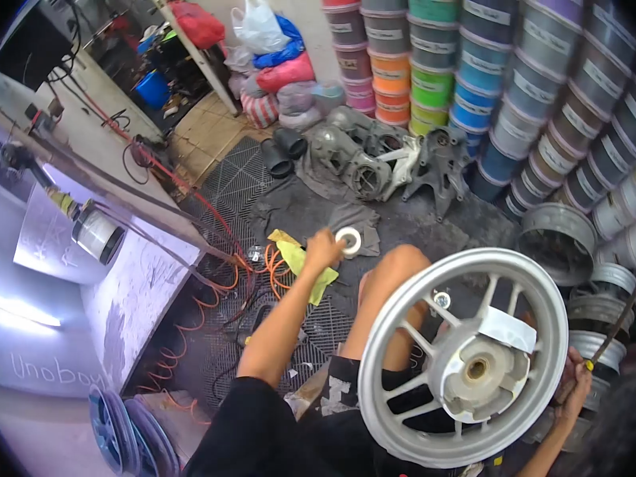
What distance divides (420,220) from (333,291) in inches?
17.24

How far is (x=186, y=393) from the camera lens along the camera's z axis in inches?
32.85

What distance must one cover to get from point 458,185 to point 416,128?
31.5cm

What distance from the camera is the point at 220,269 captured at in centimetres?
102.9

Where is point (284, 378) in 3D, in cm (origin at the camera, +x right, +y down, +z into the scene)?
(-12.7, 53.6, 82.0)

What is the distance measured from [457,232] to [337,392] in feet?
2.44

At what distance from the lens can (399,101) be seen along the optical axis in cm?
78.9

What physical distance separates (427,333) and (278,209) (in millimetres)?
827

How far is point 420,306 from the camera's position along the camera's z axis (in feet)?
1.26

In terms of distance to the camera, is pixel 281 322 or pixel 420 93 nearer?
pixel 281 322

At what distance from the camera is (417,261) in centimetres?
38.5

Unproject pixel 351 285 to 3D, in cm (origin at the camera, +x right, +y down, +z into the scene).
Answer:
(12.3, 17.5, 89.6)

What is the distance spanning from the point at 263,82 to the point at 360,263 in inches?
37.42

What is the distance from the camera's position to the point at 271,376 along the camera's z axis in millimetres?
324

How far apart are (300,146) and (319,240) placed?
0.76 m

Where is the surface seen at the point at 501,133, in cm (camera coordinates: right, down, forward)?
(57.6, -32.8, 55.0)

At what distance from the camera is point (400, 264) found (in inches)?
15.74

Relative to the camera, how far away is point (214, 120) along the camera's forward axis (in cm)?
150.9

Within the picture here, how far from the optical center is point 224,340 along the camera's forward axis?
921mm
